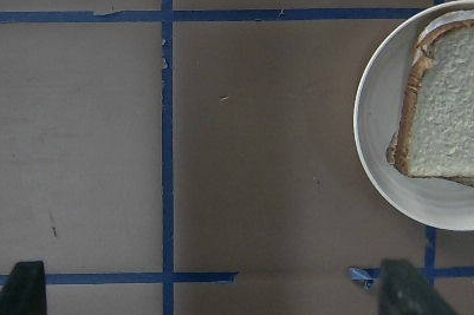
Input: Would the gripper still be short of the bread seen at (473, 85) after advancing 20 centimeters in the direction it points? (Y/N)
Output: Y.
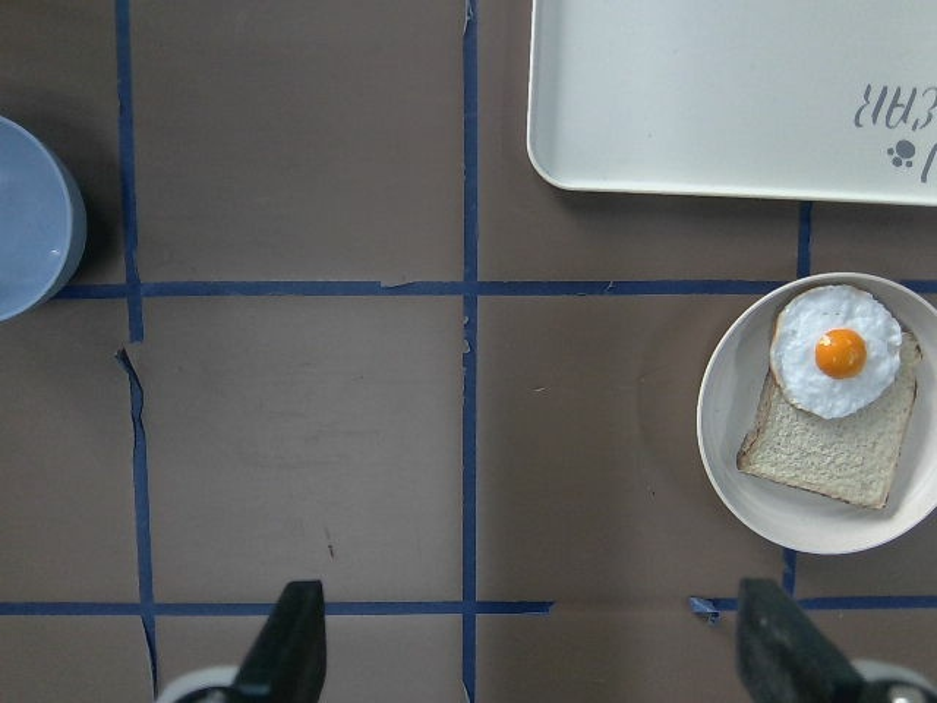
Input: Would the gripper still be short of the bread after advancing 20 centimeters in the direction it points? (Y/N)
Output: Y.
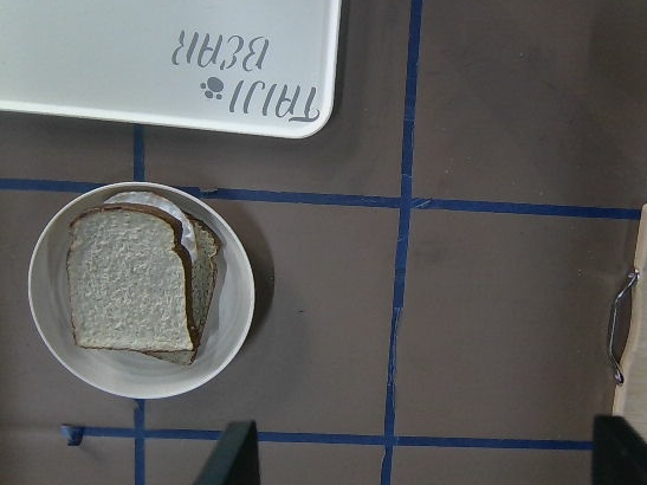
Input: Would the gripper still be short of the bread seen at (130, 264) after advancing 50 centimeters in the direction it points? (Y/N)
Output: N.
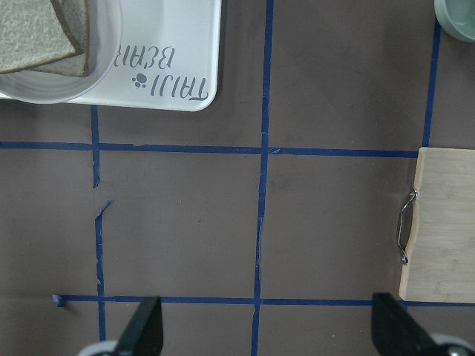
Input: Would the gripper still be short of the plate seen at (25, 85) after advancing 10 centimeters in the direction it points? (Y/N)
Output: Y.
